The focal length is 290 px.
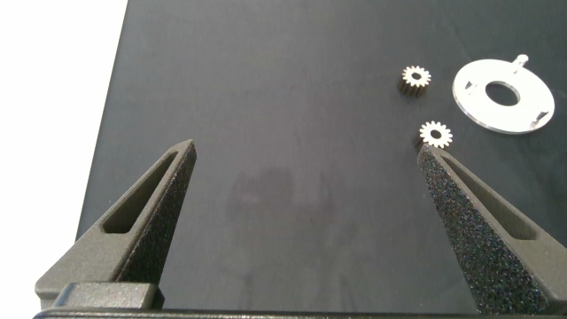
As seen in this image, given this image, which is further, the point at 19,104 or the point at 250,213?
the point at 19,104

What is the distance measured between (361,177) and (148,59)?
39.7 cm

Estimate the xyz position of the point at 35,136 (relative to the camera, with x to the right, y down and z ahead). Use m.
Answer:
(-0.363, -0.033, 0.418)

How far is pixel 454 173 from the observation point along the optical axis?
0.335 feet

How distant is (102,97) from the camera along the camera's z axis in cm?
44.9

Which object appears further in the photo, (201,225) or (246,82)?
(246,82)

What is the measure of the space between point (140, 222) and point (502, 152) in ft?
1.519

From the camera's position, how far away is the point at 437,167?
110mm

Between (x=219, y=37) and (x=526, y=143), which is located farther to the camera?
(x=219, y=37)

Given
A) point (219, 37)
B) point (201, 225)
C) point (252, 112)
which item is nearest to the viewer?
point (201, 225)

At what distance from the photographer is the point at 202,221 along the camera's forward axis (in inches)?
14.03

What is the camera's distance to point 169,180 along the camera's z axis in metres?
0.095

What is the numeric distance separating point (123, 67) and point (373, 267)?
19.09 inches

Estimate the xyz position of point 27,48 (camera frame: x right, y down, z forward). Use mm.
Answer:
(-452, -196, 503)

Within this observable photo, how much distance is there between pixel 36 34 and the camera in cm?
51.9

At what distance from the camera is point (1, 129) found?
1.395 feet

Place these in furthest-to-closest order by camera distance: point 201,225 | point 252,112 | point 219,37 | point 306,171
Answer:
point 219,37, point 252,112, point 306,171, point 201,225

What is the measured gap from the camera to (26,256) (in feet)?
1.110

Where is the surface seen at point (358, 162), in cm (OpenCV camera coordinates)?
(10.1, 0.5, 38.9)

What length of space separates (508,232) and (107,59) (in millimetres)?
576

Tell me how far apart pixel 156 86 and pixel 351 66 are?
1.036 ft

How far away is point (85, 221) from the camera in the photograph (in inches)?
14.05

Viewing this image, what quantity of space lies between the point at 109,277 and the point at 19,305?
375mm
